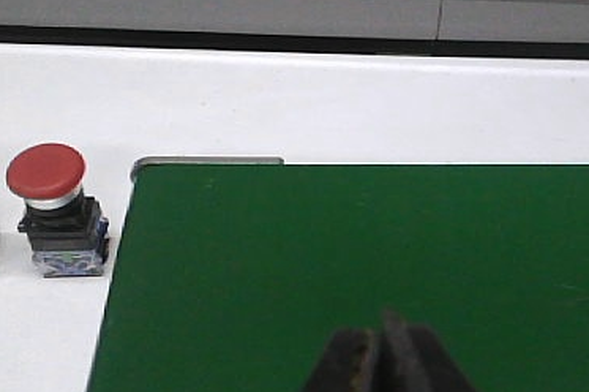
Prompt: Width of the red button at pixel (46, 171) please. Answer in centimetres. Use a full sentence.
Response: From the image, the width of the red button at pixel (46, 171) is estimated at 3.8 centimetres.

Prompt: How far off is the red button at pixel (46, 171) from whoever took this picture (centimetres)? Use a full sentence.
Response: Looking through the camera, the red button at pixel (46, 171) is about 39.9 centimetres away.

